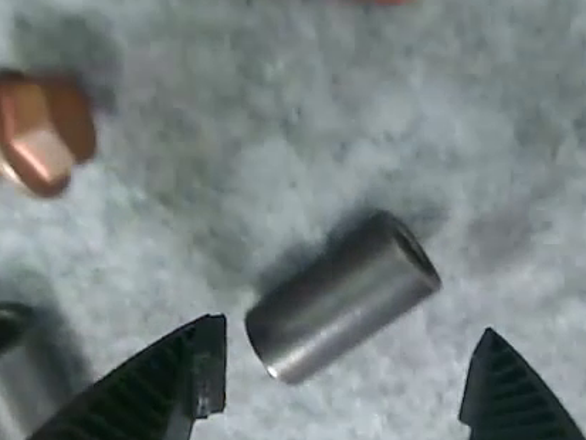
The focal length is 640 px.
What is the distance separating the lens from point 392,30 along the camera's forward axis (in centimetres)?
10.7

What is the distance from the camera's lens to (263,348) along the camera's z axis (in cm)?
12.0

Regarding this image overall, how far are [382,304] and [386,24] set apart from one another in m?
0.048

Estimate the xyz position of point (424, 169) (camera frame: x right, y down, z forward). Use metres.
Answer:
(0.025, -0.009, 0.120)

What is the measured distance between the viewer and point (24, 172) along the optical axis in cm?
9.6

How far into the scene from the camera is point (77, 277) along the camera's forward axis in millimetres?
126

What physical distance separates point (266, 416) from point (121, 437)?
6.4 cm

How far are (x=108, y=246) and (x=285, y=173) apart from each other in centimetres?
3.7

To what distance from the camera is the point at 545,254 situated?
13.3 cm

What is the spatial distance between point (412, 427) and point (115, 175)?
0.095m

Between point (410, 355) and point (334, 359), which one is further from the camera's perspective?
point (410, 355)

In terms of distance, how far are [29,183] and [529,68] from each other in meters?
0.085

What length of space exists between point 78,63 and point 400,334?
0.282ft

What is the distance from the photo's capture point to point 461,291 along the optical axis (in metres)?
0.136

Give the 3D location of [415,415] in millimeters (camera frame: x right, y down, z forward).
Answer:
(30, 47, 155)

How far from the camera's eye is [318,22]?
0.343ft

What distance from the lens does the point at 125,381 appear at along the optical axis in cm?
10.2

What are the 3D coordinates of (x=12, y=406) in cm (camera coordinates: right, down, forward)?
(-5.4, 3.6, 12.2)

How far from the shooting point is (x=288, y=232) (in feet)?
0.410

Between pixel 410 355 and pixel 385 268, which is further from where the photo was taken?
pixel 410 355
